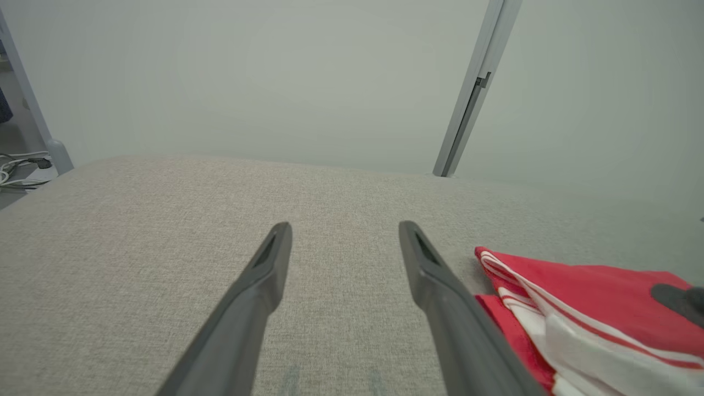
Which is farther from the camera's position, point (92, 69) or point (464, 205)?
point (92, 69)

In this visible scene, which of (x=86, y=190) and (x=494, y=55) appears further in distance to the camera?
(x=494, y=55)

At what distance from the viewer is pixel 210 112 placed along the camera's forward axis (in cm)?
61.3

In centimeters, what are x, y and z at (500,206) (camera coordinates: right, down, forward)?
(19.3, -0.2, 35.1)

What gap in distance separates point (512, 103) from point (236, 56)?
25.43 inches

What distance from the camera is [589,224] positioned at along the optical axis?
34.8 cm

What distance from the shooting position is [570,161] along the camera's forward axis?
0.742 meters

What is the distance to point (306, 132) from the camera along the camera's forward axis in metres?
0.653

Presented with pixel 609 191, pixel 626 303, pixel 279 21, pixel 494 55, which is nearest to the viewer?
pixel 626 303

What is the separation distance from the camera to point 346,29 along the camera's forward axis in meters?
0.541

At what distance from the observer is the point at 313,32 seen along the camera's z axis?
0.540 meters

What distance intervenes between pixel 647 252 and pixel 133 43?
3.045ft

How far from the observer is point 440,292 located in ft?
0.237

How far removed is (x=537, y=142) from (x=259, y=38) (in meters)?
0.725

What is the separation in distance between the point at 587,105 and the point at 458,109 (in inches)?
13.22

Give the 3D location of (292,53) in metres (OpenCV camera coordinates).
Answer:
(-0.129, -0.326, 0.558)

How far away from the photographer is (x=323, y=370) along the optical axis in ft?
0.511

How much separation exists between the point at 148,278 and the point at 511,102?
769mm

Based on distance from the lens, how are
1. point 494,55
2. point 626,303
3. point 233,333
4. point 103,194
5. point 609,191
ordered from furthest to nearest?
1. point 609,191
2. point 494,55
3. point 103,194
4. point 626,303
5. point 233,333

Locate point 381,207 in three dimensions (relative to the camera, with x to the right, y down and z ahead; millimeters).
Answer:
(32, -1, 308)

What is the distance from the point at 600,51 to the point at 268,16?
740 mm

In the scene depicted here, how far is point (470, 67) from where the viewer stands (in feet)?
1.963

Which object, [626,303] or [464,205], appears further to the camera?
[464,205]
